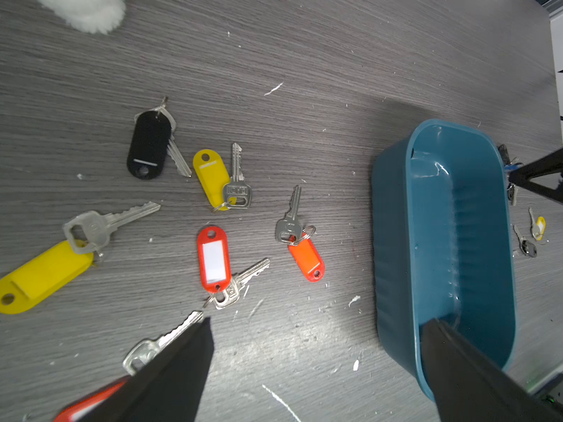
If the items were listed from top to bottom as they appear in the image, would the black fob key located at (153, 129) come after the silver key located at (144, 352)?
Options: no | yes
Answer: no
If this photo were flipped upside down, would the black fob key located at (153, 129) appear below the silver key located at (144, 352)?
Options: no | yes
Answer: yes
